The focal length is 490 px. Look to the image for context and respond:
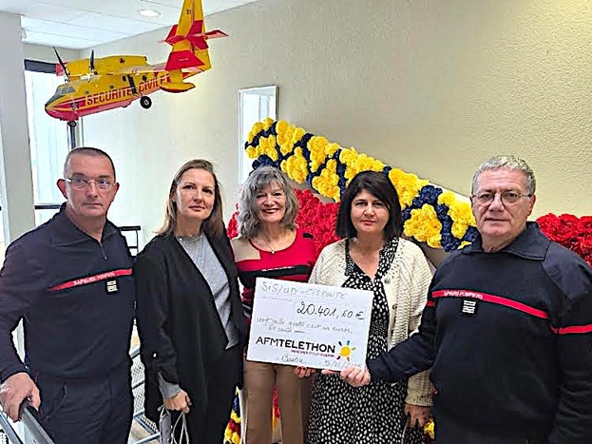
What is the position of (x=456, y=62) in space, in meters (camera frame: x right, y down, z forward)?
(0.73, -0.73, 2.22)

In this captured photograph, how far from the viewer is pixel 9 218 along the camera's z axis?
3.75m

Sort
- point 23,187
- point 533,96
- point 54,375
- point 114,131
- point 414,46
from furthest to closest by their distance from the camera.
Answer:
point 114,131
point 23,187
point 414,46
point 533,96
point 54,375

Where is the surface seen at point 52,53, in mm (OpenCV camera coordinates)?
(-2468, -1706, 4910)

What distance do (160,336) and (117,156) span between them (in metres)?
3.75

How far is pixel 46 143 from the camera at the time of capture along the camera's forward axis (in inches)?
205

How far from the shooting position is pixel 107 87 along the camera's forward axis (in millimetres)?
2753

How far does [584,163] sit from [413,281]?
84cm

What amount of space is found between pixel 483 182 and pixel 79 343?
130 centimetres

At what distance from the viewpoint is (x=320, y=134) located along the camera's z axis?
9.53ft

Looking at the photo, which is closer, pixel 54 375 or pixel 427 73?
pixel 54 375

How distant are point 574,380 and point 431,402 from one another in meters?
0.51

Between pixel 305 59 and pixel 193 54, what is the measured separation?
0.75 meters

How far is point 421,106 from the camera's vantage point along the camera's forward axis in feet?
7.78

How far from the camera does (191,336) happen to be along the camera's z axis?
5.46 ft

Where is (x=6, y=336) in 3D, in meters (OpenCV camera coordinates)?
(-0.82, 0.32, 1.37)

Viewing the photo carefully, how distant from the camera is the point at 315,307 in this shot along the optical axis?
1.64m

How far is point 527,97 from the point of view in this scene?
2.00 meters

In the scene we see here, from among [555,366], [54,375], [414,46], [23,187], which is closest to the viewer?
[555,366]

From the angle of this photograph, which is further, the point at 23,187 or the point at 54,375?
the point at 23,187

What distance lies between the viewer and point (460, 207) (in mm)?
2072

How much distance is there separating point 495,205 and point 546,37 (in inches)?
41.6

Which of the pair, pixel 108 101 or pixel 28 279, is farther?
pixel 108 101
